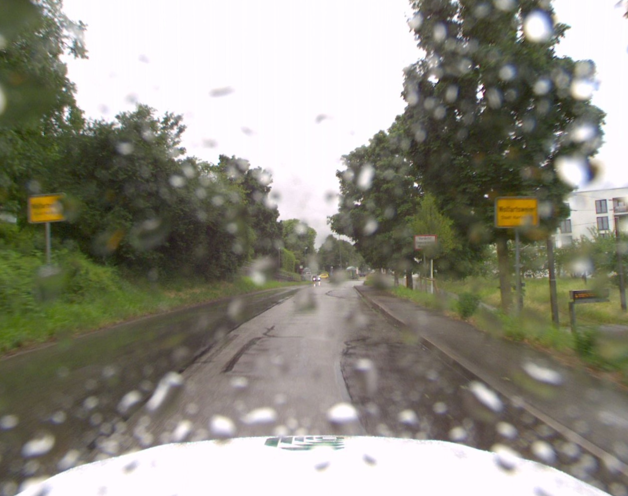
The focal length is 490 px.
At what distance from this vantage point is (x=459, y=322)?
1076 cm

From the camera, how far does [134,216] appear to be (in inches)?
678

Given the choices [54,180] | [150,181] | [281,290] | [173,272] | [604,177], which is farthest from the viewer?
[281,290]

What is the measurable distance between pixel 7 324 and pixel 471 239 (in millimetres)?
11310

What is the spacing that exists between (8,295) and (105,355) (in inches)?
183

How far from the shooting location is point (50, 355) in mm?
9095

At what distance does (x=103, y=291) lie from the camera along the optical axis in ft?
45.5

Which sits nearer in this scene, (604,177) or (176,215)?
(604,177)

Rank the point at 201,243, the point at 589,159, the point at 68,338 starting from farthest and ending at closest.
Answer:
the point at 201,243, the point at 589,159, the point at 68,338

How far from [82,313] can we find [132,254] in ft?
26.8

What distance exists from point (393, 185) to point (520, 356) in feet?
76.1

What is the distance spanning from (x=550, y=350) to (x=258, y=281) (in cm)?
3467

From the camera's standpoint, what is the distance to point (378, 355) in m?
7.55

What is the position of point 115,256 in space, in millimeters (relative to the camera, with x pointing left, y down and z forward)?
(6728, 300, 16162)

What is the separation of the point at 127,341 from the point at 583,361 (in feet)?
36.5

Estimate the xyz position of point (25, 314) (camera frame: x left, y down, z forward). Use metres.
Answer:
(5.62, 1.27, 9.22)

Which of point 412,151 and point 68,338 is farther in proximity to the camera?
point 412,151

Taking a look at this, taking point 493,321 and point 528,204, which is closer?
point 493,321

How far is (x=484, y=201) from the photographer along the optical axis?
40.9ft

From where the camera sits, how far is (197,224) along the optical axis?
20.2 m

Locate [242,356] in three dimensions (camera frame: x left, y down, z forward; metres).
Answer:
(1.13, 1.66, 7.52)

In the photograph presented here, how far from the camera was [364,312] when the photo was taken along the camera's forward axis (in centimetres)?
1419

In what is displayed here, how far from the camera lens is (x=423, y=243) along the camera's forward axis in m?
20.9
